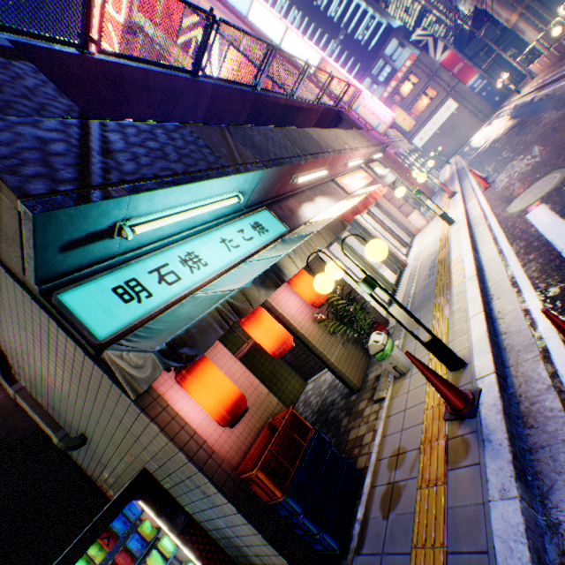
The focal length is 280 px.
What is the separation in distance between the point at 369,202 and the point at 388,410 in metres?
6.20

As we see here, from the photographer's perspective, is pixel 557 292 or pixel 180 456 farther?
pixel 557 292

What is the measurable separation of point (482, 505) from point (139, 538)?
3327mm

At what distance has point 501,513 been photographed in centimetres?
205

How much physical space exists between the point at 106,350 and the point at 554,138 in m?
12.4

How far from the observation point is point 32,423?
555 cm

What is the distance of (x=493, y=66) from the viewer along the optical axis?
43188 mm

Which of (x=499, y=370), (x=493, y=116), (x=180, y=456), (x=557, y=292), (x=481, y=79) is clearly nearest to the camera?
(x=180, y=456)

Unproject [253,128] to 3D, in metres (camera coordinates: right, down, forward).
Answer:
(-0.63, -3.38, 6.20)

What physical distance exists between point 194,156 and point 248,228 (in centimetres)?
172

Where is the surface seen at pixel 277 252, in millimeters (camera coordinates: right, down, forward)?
(-92, -574, 5324)

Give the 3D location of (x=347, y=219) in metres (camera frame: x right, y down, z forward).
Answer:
(1.55, -1.51, 6.75)

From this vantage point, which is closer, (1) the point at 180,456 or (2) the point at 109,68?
(1) the point at 180,456

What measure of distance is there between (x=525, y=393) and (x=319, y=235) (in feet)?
12.1

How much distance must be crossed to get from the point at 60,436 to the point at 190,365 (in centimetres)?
269

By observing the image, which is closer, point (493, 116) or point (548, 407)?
point (548, 407)

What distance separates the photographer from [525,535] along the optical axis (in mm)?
1856

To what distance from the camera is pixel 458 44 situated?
144 feet

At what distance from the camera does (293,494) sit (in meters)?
3.01

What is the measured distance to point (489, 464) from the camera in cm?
239

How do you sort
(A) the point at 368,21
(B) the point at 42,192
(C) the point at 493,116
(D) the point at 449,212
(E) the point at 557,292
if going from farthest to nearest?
(A) the point at 368,21 → (C) the point at 493,116 → (D) the point at 449,212 → (E) the point at 557,292 → (B) the point at 42,192

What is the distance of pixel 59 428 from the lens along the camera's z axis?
4242 mm

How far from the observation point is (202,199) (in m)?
4.27
